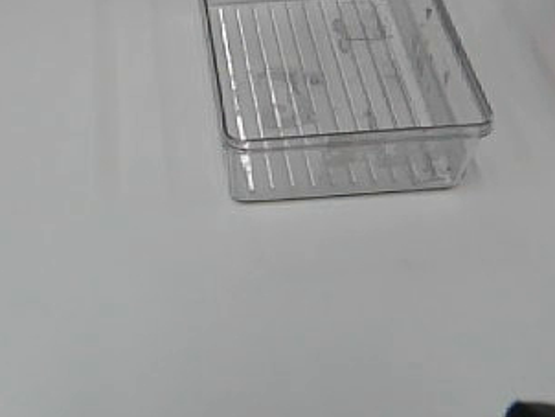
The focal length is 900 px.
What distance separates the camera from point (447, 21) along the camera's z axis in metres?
0.515

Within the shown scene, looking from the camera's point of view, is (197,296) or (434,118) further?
(434,118)

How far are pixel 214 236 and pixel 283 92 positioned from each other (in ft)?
0.392

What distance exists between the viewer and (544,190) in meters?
0.504

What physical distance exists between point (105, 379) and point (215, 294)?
7.0 cm

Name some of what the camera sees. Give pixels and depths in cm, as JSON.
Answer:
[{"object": "tray", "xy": [340, 56], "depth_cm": 56.9}]

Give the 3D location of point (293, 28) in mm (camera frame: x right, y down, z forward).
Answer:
(9, -114, 585)

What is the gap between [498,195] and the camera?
498 mm

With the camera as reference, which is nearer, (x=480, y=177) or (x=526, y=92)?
(x=480, y=177)

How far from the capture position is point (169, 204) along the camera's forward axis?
18.82 inches

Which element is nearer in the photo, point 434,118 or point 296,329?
point 296,329

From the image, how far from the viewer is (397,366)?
16.58 inches

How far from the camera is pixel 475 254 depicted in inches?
18.50

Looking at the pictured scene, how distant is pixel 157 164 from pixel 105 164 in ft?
0.094

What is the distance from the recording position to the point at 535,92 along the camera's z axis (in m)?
0.556

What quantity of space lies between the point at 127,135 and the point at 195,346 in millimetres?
149

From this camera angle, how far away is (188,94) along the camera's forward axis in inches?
21.18

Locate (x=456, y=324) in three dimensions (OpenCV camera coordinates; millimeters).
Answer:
(83, 54, 440)
